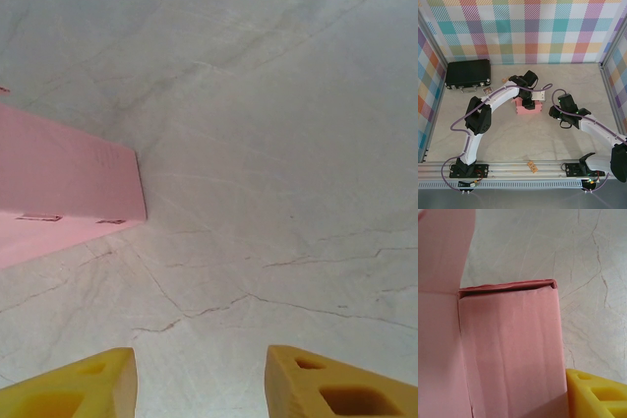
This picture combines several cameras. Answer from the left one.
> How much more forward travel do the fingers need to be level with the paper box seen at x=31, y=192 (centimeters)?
6 centimeters
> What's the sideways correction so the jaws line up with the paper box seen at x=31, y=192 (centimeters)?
6 centimeters to the left
